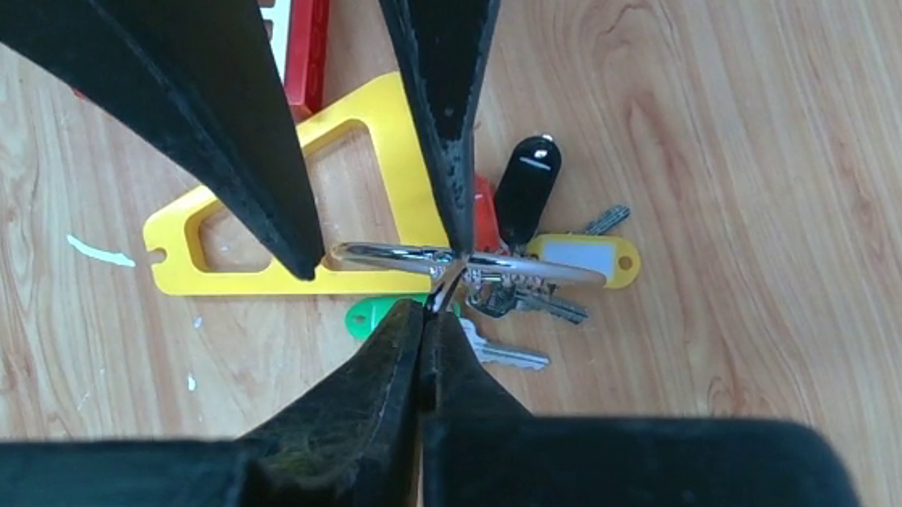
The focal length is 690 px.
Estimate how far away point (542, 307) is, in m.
0.298
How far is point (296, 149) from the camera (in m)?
0.147
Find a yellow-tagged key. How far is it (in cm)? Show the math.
Location: (604, 254)
Opposite edges: (548, 234), (638, 273)
Size in the image = √((638 - 548)² + (273 - 234)²) = 98 px
Physical size ≈ 4.2 cm
Depth = focal length · physical size / size in the image = 690 · 4.2 / 98 = 29.6 cm
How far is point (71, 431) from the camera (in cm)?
30.2
